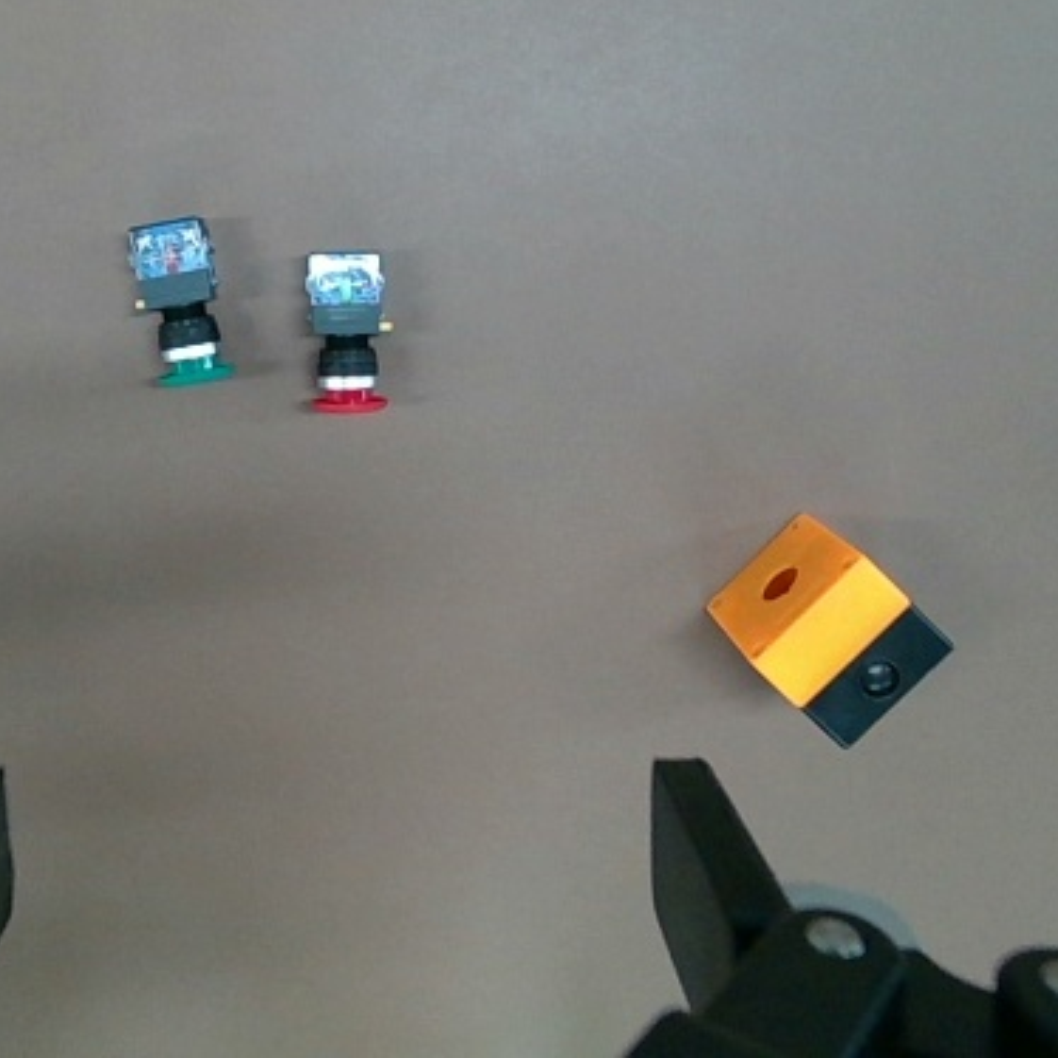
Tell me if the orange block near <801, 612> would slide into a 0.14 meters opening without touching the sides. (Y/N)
Y
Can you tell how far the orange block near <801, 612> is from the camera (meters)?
Looks like 0.505 meters.
